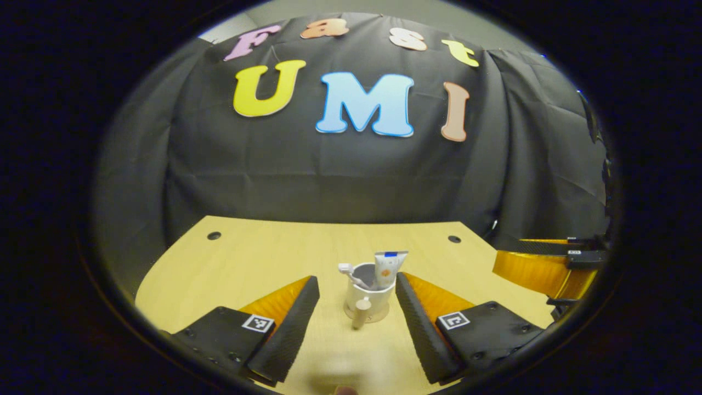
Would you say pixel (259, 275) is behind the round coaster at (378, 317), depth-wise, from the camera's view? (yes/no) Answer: Yes
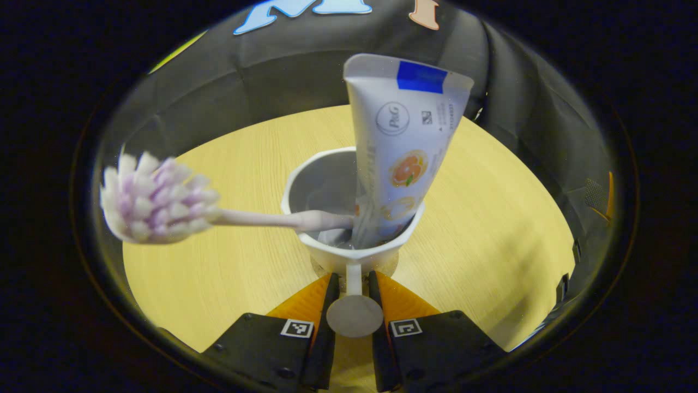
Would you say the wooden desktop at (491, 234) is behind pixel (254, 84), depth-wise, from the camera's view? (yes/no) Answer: No
